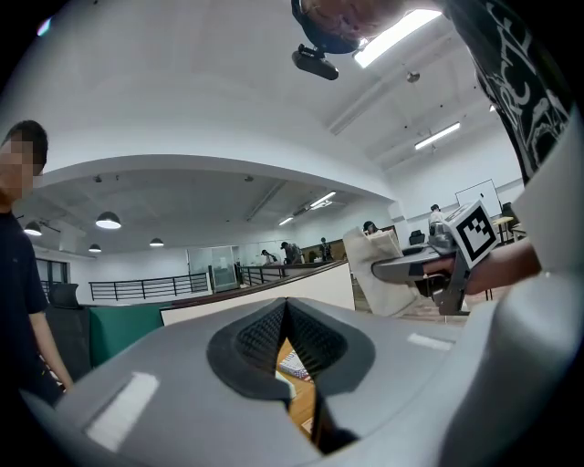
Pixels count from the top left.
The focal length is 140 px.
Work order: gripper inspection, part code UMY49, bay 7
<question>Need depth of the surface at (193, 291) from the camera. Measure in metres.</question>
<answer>5.16</answer>
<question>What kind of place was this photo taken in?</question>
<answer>It was taken indoors, in a large white-walled room that looks like an office or workshop.</answer>
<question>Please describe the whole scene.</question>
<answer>This is a wide-angle view of a bright indoor space with white walls, ceiling lights and black railings. A person in a dark top stands at the left, and an arm at the right is near a device with a black-and-white marker on it. Dark gripper jaws fill the lower middle, and a few more people are in the background.</answer>
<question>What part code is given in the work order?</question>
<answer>The part code is UMY49.</answer>
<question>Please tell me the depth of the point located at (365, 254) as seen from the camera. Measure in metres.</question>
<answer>0.20</answer>
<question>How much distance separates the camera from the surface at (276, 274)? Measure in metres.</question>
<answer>3.24</answer>
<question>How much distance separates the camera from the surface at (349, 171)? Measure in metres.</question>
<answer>2.37</answer>
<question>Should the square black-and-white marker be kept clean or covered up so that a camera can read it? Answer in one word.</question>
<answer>Clean</answer>
